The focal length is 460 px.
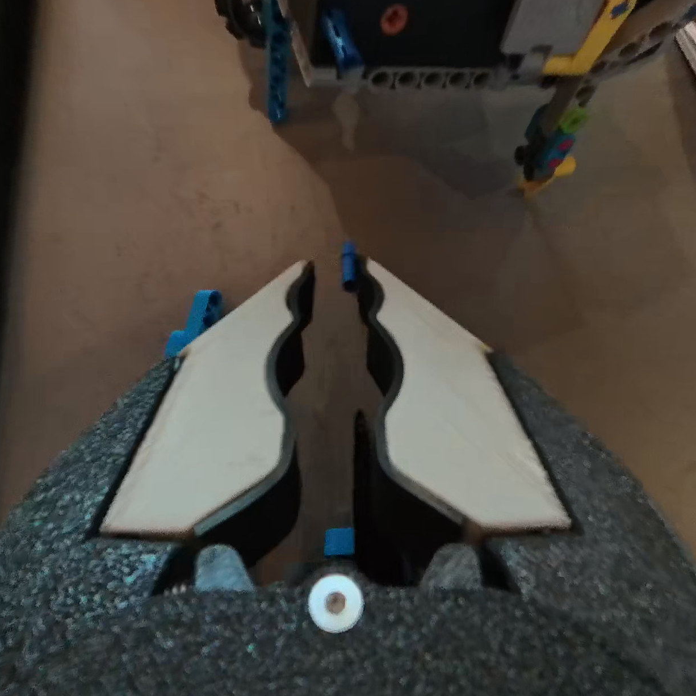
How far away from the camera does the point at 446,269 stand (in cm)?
17.9

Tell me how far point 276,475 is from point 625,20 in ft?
0.48

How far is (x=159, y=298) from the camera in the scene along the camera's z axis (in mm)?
179

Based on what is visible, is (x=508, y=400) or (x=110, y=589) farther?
(x=508, y=400)

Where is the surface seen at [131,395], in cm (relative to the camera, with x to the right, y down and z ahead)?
(-4.0, 0.8, 8.5)

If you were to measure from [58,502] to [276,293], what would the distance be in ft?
0.21

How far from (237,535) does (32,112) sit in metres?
0.22

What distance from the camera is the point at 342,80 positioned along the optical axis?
115 mm

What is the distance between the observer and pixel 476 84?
0.13m

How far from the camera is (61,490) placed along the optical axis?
0.228 ft

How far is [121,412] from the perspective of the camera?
0.08 meters

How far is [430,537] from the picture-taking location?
73 millimetres

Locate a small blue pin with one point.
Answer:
(348, 267)

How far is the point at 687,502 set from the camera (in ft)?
0.54

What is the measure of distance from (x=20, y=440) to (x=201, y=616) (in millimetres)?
157

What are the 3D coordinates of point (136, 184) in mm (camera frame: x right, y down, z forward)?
(-90, -70, 186)
